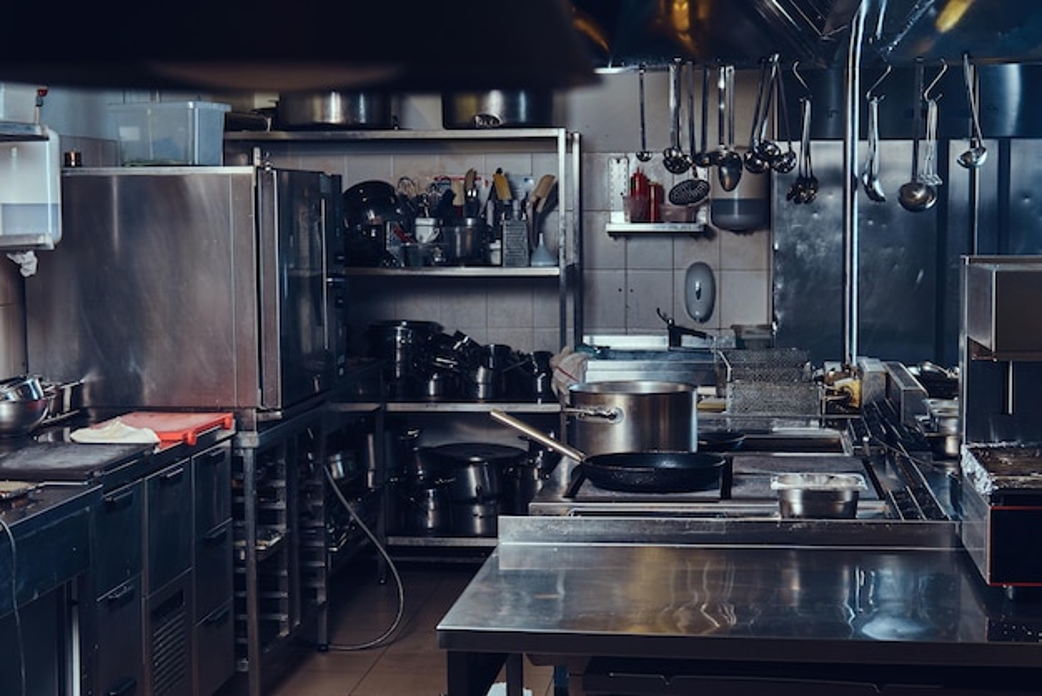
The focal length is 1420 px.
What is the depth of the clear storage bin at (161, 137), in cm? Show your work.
Edges: (110, 132), (224, 132)
Physical size ≈ 35.6 cm
Size in the image = 224 - 110 = 114 px
Depth = focal length * physical size / size in the image = 1420 * 35.6 / 114 = 443.4 cm
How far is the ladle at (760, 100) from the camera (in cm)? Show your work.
Edges: (763, 61), (760, 173)
Physical size ≈ 37.5 cm
Size in the image = sqrt((763 - 760)^2 + (173 - 61)^2) = 112 px
Depth = focal length * physical size / size in the image = 1420 * 37.5 / 112 = 475.4 cm
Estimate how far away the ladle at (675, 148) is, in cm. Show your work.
Edges: (669, 64), (678, 175)
Physical size ≈ 37.5 cm
Size in the image = sqrt((678 - 669)^2 + (175 - 64)^2) = 111 px
Depth = focal length * physical size / size in the image = 1420 * 37.5 / 111 = 479.7 cm
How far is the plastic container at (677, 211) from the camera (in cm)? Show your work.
Edges: (661, 211), (696, 216)
Physical size ≈ 14.9 cm
Size in the image = sqrt((696 - 661)^2 + (216 - 211)^2) = 35 px
Depth = focal length * physical size / size in the image = 1420 * 14.9 / 35 = 604.5 cm
